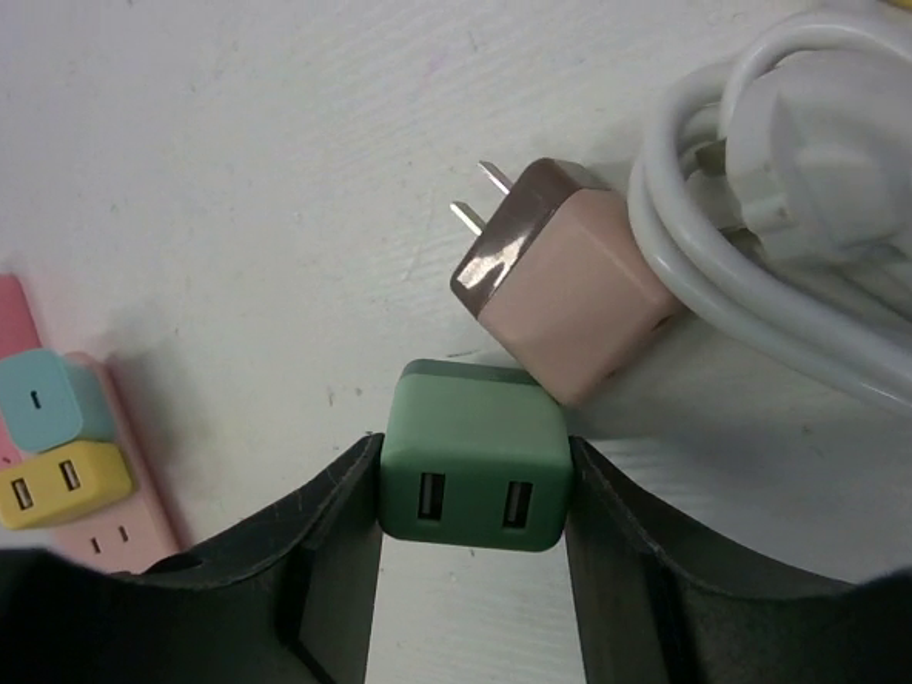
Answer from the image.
**Question:** Would pulling the teal plug at column 476, row 473 toward the yellow plug at column 76, row 478 mean dragging it to the left in the image?
Options: no | yes
**Answer:** yes

**Question:** From the camera's viewpoint, would 'go right of the yellow plug at column 76, row 478' be a good hint for finding the teal plug at column 476, row 473?
Options: yes | no
**Answer:** yes

